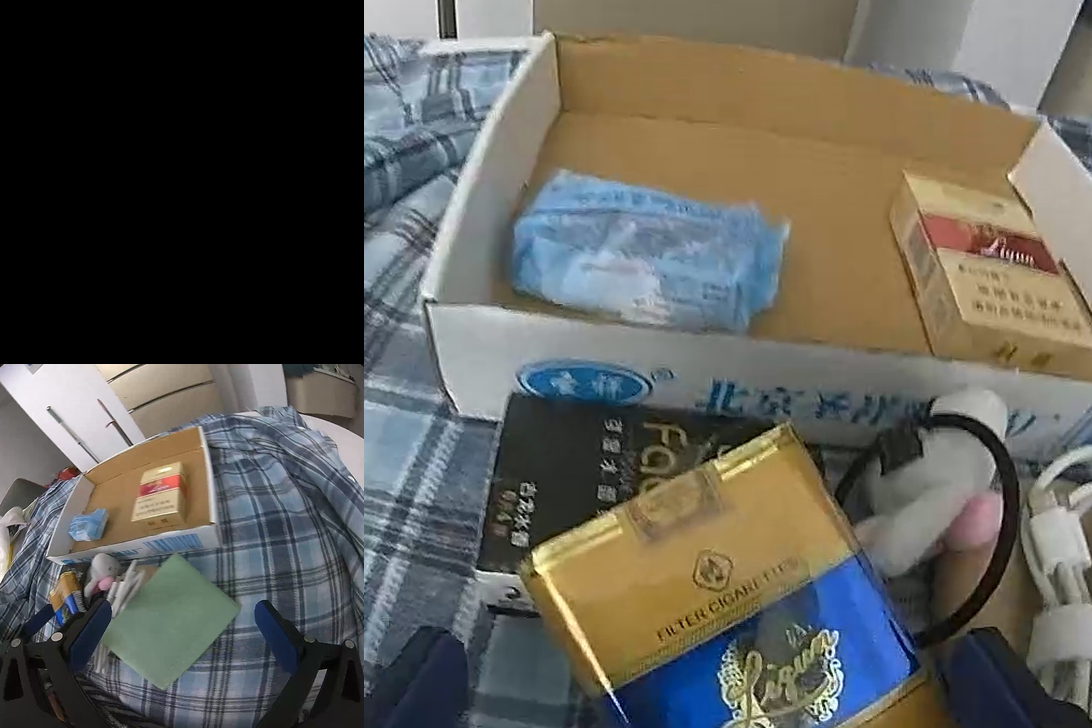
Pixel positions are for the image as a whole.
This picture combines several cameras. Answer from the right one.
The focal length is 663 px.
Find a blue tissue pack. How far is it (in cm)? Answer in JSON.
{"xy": [646, 252], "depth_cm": 18.3}
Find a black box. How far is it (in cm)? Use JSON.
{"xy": [581, 479], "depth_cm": 13.6}
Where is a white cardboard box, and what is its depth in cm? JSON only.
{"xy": [602, 387], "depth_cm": 15.4}
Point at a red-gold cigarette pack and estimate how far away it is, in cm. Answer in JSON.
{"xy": [995, 290], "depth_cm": 20.1}
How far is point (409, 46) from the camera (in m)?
0.306
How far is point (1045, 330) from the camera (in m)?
0.194
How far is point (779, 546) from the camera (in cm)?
11.5
